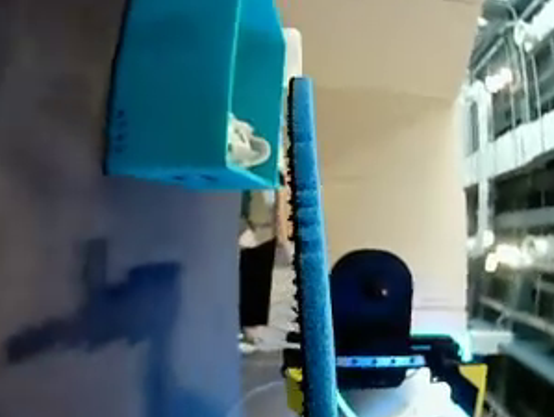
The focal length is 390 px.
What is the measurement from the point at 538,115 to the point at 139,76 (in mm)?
6888

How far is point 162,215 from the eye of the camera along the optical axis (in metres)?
0.55

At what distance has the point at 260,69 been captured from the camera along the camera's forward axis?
28.76 inches

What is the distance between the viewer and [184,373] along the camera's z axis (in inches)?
24.59

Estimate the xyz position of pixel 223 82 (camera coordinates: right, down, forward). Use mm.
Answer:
(-55, -126, 374)

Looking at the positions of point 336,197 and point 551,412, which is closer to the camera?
point 336,197

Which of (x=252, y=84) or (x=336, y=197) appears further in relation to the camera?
(x=336, y=197)

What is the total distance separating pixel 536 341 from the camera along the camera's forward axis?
207.51 inches

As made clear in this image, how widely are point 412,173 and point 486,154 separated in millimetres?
5035

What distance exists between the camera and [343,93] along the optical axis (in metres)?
2.72

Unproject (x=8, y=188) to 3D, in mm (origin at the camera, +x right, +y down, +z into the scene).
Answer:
(-208, -26, 252)

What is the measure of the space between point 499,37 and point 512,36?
33.8 cm

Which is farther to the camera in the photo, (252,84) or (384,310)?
(252,84)

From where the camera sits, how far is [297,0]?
2.22m

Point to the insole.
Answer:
(308, 277)

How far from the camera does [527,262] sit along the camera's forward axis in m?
5.63

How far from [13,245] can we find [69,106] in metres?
0.14

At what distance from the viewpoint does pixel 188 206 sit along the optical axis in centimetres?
65.6
